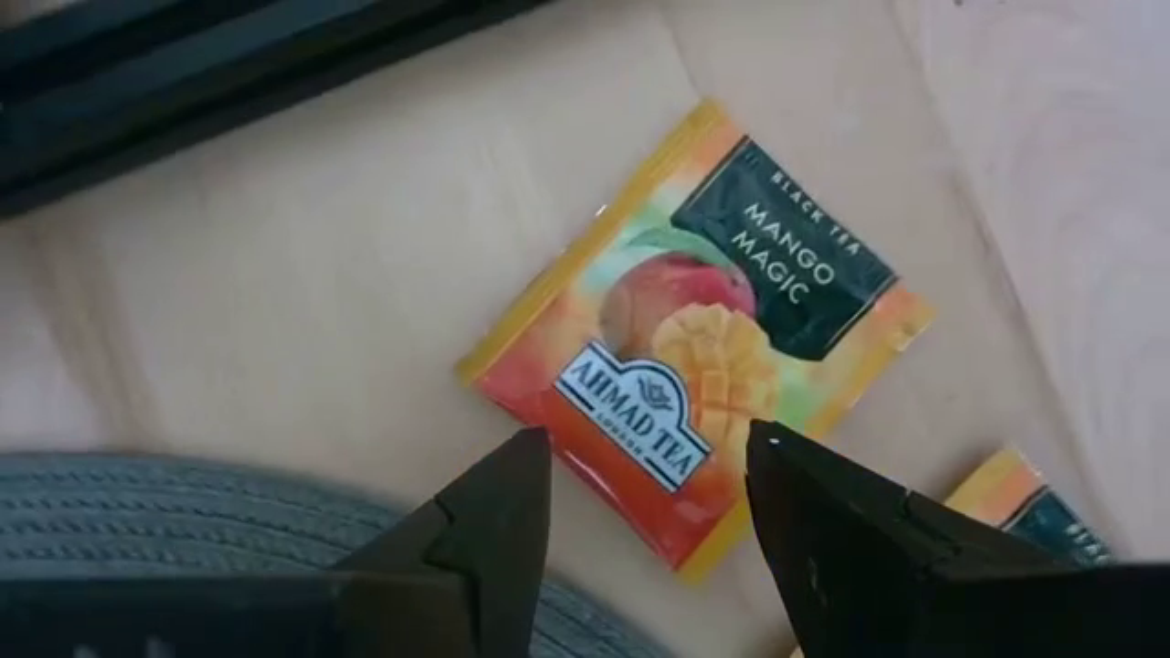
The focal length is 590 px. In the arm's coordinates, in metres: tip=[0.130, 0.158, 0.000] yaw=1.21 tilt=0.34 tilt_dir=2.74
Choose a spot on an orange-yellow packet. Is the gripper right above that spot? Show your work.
Orange-yellow packet: pixel (695, 373)
Where the gripper would land: (636, 423)
Error right in the picture ~ 0.013 m
Error up in the picture ~ 0.010 m
Picture right, in the arm's axes = (cos(yaw), sin(yaw)) = (cos(1.21), sin(1.21)) = (0.353, 0.936)
Picture up, in the arm's axes = (-sin(yaw), cos(yaw)) = (-0.936, 0.353)
Move = error right * picture right + error up * picture up = 0.013 * (0.353, 0.936) + 0.010 * (-0.936, 0.353) = (-0.005, 0.016) m
Goal = tip + move = (0.130, 0.158) + (-0.005, 0.016) = (0.125, 0.174) m
Length of the move = sqrt((-0.005)**2 + 0.016**2) = 0.017 m
Lined up (within 0.02 m)? 0.017 < 0.02, so yes
